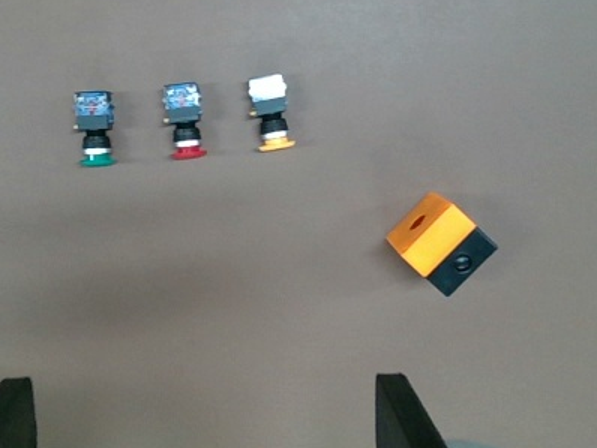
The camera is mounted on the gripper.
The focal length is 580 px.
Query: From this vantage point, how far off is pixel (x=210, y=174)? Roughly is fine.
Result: Approximately 63cm
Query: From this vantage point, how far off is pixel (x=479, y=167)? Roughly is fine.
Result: Approximately 65cm
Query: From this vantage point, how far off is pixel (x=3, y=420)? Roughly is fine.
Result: Approximately 13cm
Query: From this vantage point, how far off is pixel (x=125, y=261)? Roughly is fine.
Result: Approximately 65cm
